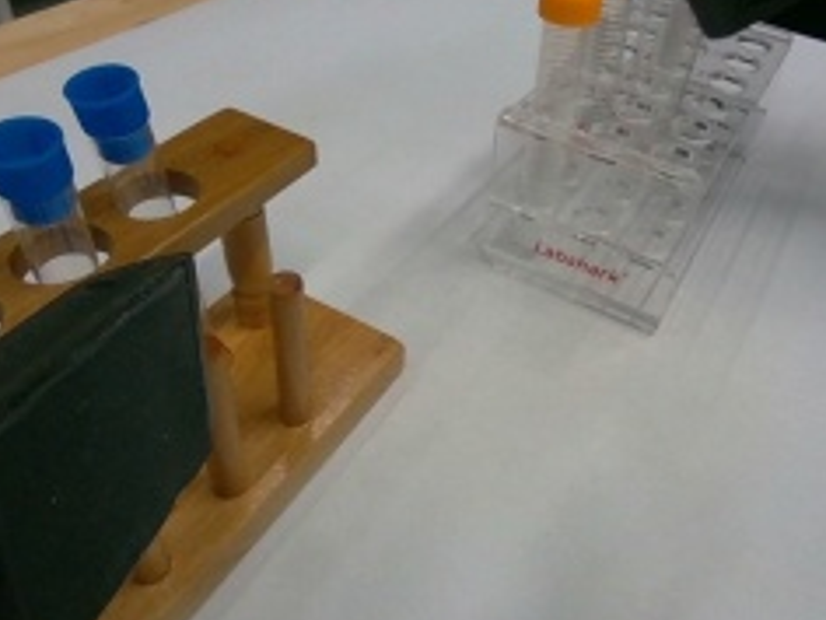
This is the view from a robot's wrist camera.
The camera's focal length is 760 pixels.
Operator: Report the longest visible dimension of the blue cap seen at <103, 92>. (in m) A rough figure will do. Just the number.
Robot: 0.02
